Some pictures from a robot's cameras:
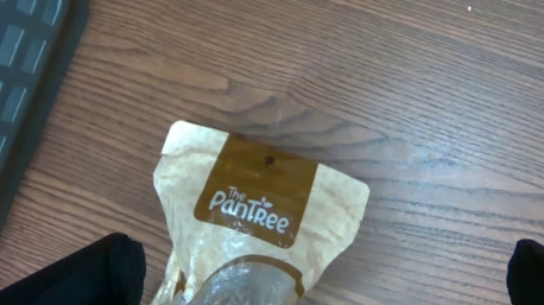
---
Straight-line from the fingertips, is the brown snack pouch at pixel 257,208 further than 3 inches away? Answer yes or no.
yes
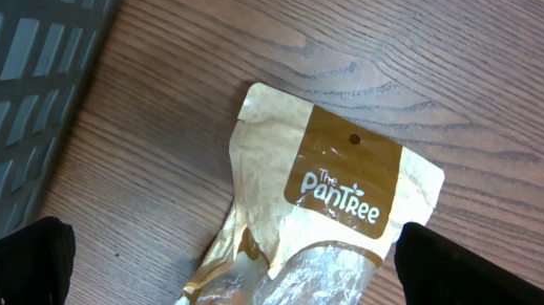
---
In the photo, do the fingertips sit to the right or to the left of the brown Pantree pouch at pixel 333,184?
left
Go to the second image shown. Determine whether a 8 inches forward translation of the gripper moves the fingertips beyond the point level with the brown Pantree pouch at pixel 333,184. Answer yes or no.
yes
